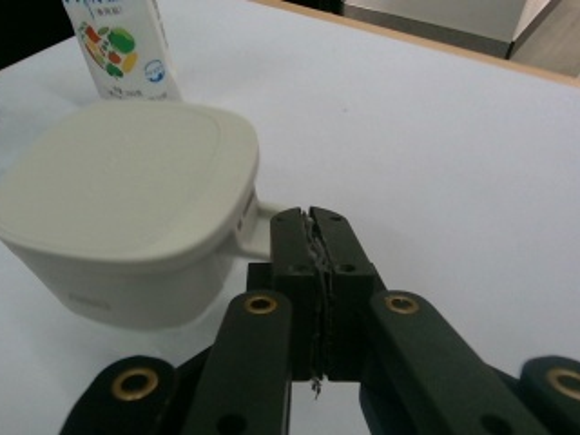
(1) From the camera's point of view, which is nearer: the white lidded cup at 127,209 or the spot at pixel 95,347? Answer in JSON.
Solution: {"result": "white lidded cup at 127,209"}
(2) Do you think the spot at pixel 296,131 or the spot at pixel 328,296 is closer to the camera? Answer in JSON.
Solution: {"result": "spot at pixel 328,296"}
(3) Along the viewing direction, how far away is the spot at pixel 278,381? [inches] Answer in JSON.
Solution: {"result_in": 2.1}
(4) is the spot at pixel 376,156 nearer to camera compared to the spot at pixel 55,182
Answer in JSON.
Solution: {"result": false}
